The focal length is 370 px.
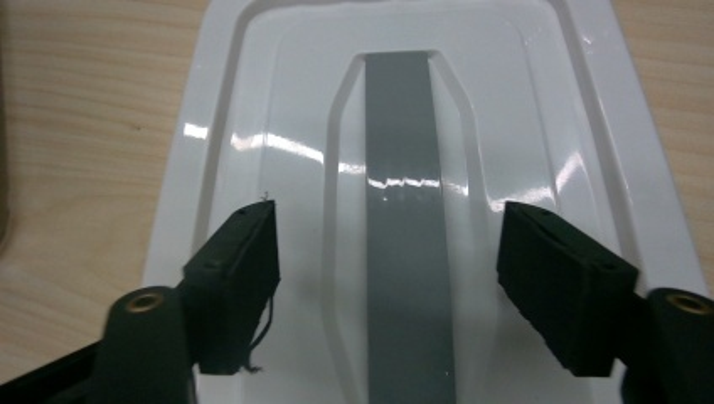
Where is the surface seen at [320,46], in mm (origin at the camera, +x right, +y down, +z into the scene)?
(-15, -70, 162)

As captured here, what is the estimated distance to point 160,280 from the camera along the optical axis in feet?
0.428

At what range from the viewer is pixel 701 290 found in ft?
0.374

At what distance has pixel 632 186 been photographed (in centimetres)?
12.7

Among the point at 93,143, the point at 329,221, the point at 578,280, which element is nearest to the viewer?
the point at 578,280

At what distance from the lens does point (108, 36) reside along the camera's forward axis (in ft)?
0.585

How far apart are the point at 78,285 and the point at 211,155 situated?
0.223 feet

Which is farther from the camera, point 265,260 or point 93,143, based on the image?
point 93,143

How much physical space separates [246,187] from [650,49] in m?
0.172

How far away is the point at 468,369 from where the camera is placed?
0.375 ft

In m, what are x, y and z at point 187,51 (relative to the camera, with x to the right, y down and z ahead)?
(-0.078, -0.071, 0.170)

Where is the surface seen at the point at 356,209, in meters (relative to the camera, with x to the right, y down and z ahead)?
(0.000, 0.002, 0.135)

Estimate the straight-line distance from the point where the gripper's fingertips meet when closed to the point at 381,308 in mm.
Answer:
29

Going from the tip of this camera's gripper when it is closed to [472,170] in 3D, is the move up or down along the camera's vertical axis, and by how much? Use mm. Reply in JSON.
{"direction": "up", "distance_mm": 20}

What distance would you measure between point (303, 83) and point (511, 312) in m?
0.120

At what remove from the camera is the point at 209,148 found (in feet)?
0.487

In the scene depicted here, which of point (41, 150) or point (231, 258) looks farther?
point (41, 150)

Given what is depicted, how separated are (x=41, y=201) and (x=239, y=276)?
0.434 feet

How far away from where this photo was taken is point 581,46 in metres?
0.144

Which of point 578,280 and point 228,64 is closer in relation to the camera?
point 578,280

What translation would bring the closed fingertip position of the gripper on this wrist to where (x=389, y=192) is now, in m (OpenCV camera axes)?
(0.004, -0.012, 0.024)

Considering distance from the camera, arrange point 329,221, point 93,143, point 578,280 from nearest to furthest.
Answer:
point 578,280 < point 329,221 < point 93,143

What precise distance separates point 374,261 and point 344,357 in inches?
1.30

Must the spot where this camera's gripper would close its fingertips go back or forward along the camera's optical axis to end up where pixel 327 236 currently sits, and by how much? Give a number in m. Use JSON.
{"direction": "forward", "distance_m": 0.020}

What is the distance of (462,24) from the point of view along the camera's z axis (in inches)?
6.23

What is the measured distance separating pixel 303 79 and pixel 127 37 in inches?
3.75

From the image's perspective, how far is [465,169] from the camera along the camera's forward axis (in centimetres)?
13.6
